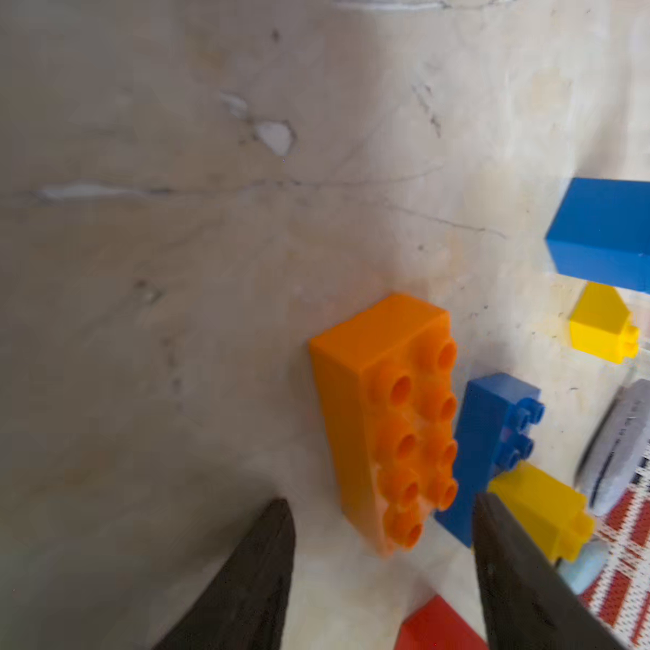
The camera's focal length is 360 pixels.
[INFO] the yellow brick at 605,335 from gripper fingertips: 7.0 inches.
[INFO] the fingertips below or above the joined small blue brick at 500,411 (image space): Below.
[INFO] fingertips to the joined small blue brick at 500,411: 2.7 inches.
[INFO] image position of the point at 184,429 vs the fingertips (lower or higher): Higher.
